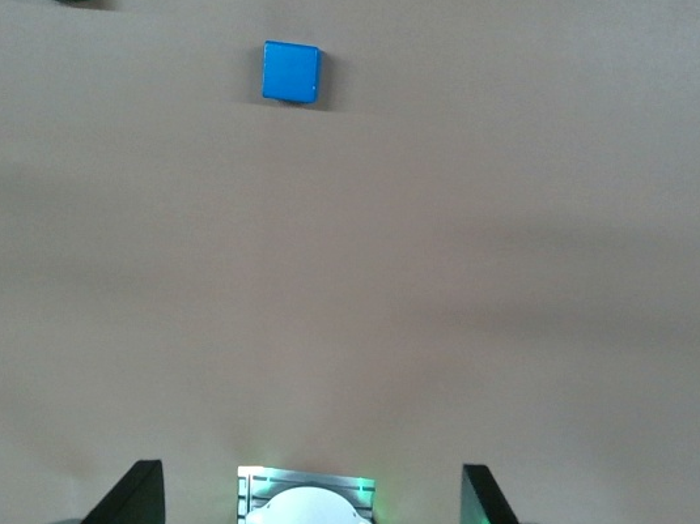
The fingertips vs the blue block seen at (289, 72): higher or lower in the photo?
lower
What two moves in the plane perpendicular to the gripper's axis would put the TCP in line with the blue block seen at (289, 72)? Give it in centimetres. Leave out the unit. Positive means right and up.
-4.4, 22.7
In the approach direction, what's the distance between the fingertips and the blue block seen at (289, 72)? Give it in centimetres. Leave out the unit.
33.8
